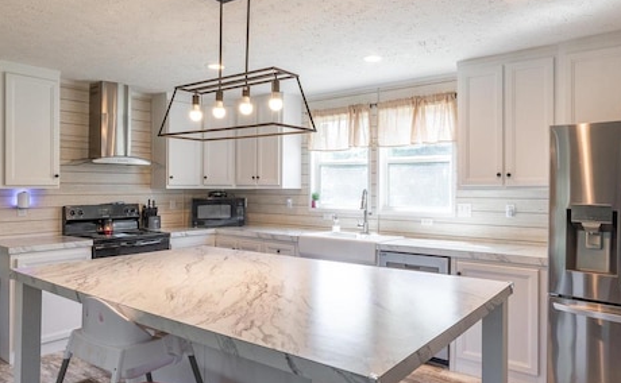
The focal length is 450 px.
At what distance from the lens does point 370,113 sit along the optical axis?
4.39 m

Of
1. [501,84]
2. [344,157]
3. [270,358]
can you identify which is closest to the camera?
[270,358]

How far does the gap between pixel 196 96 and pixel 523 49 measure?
2.28 m

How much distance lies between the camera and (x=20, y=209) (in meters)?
4.07

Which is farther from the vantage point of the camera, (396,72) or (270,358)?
(396,72)

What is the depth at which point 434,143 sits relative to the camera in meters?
3.91

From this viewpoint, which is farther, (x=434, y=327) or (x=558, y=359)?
(x=558, y=359)

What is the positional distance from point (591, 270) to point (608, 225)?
0.28 meters

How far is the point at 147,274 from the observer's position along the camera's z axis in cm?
225

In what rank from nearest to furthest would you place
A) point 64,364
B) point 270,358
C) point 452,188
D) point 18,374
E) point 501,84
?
point 270,358
point 64,364
point 18,374
point 501,84
point 452,188

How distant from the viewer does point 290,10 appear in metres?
2.55

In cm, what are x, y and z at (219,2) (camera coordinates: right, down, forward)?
(-47, -99, 243)

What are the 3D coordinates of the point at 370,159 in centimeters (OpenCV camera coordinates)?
(60, -31, 443)

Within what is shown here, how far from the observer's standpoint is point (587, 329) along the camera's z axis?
2550 millimetres

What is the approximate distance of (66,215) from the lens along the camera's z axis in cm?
429

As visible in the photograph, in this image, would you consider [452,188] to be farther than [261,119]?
No

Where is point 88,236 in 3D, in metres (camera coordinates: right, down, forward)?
(-1.98, 0.41, 4.17)

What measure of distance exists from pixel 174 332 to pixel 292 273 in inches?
34.6

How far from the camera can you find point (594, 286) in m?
2.53

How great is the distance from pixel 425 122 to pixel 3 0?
3029 millimetres

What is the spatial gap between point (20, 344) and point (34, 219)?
207cm

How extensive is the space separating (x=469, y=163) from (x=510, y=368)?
4.88 ft

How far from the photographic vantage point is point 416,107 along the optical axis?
4.00 metres
